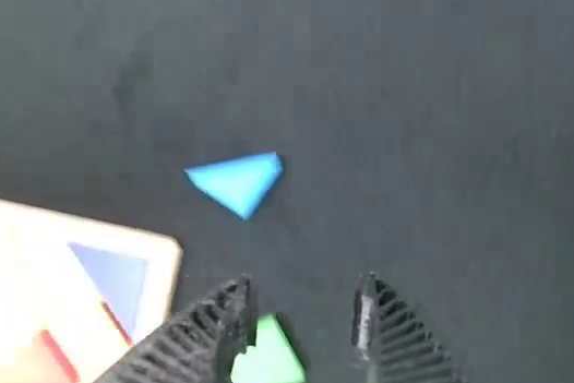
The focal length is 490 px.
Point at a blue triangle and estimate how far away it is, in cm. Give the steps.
Pixel: (237, 179)
Endpoints: (232, 160), (244, 220)
Size in the image = sqrt((244 - 232)**2 + (220 - 160)**2) = 61 px
True size ~ 3.2 cm
Distance from the camera = focal length * true size / size in the image = 490 * 3.2 / 61 = 25.7 cm
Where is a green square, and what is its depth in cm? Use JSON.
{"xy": [268, 368], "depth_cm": 26.1}
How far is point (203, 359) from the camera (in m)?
0.10
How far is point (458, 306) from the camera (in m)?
0.27
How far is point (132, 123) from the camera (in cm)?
25.7
